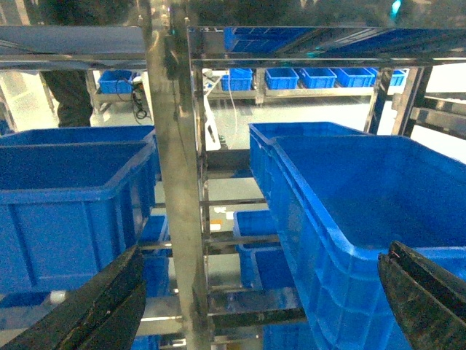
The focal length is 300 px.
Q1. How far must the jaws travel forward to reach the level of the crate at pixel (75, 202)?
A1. Looks like 26.0 centimetres.

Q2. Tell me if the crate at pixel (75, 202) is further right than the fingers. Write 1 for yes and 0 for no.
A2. 0

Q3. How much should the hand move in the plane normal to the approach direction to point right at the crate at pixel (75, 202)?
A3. Shift 23.3 centimetres left and 15.8 centimetres down.

